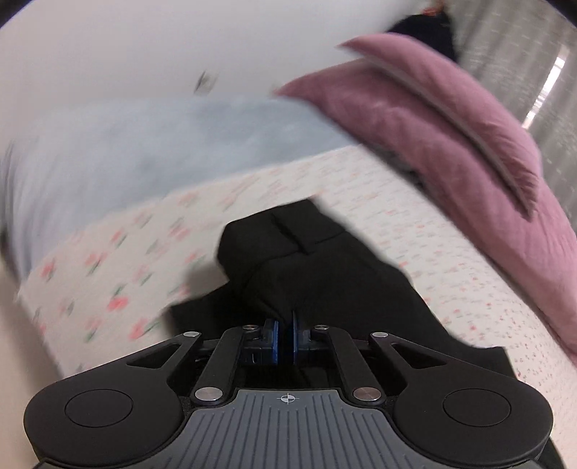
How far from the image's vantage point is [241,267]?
156 millimetres

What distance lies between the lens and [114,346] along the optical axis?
0.131m

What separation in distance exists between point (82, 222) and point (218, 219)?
127mm

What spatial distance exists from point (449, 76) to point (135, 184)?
688 mm

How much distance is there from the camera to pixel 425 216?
49.7 cm

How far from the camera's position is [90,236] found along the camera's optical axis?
0.170m

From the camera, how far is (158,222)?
21.2cm

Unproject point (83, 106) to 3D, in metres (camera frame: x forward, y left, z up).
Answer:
(0.249, 0.270, 0.174)

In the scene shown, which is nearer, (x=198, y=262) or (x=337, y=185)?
(x=198, y=262)

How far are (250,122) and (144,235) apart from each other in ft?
1.031

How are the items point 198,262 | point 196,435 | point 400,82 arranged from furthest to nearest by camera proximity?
point 400,82 → point 198,262 → point 196,435

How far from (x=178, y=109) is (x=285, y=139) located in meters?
0.187

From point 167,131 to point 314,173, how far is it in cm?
22.2

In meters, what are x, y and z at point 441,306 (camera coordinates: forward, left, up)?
(0.311, -0.205, -0.094)

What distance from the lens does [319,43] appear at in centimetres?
136.6

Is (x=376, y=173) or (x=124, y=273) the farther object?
(x=376, y=173)

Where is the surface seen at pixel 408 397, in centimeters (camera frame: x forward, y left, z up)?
(5.5, -3.1, -4.1)

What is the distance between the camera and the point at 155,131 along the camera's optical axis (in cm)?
29.1

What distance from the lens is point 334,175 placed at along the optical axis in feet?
1.404

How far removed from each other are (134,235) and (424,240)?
16.68 inches

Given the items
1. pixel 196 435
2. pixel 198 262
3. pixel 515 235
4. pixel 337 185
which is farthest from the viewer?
pixel 515 235

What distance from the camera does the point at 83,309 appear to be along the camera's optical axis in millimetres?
136

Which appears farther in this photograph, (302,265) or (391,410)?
(302,265)
